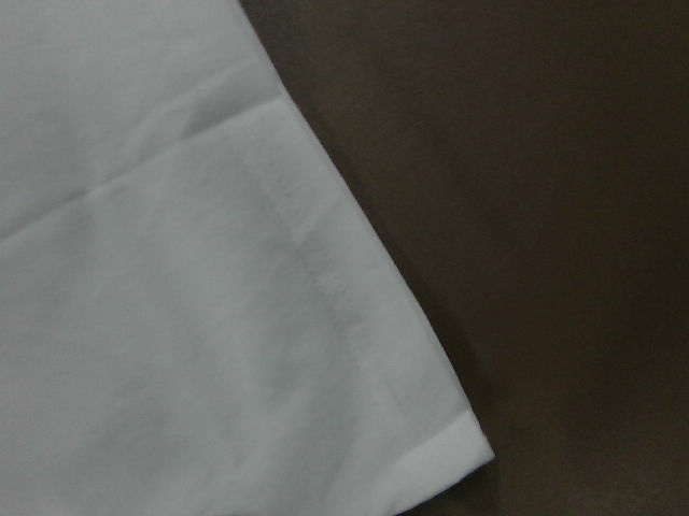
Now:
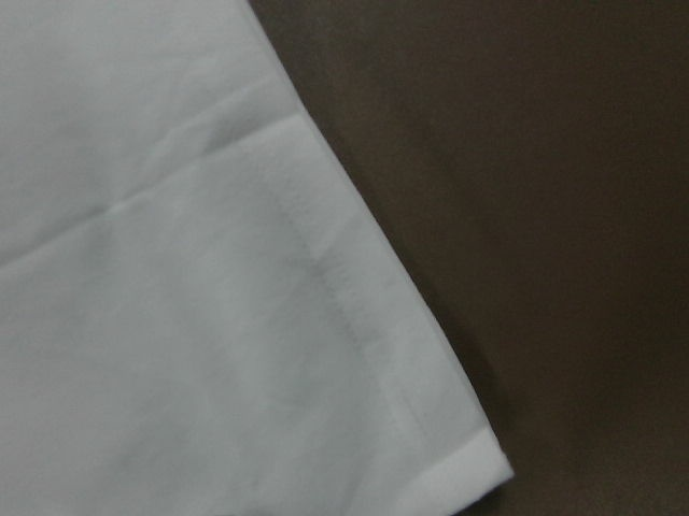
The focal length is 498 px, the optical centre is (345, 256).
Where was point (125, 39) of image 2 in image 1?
[105, 21]
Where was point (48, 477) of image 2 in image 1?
[29, 462]
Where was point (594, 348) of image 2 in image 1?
[575, 331]
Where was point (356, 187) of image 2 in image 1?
[338, 171]
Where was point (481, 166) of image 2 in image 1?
[463, 150]
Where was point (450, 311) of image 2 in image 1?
[432, 294]
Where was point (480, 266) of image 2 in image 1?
[462, 249]
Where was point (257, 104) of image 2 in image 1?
[239, 87]
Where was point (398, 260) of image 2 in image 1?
[380, 244]
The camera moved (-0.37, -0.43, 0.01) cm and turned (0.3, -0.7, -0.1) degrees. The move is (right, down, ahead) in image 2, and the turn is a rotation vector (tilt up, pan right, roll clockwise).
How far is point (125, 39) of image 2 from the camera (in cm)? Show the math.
In image 1: (105, 21)
Lens distortion: small
Without the rotation = (105, 21) rotated by (-0.3, 0.7, 0.1) degrees = (113, 25)
Disparity in y = 25 - 39 = -14 px
Pixels from centre = 25 - 256 = -231 px
Depth = (focal length * move down - pixels from centre * move ahead) / disparity = (498 * (-0.43) - (-231) * 0.01) / (-14) = (-214.14 - (-2.31)) / (-14) = -211.83 / (-14) = 15.1 cm
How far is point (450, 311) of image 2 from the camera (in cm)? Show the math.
In image 1: (432, 294)
Lens distortion: small
Without the rotation = (432, 294) rotated by (-0.3, 0.7, 0.1) degrees = (438, 297)
Disparity in y = 297 - 311 = -14 px
Pixels from centre = 297 - 256 = 41 px
Depth = (focal length * move down - pixels from centre * move ahead) / disparity = (498 * (-0.43) - 41 * 0.01) / (-14) = (-214.14 - 0.41) / (-14) = -214.55 / (-14) = 15.3 cm
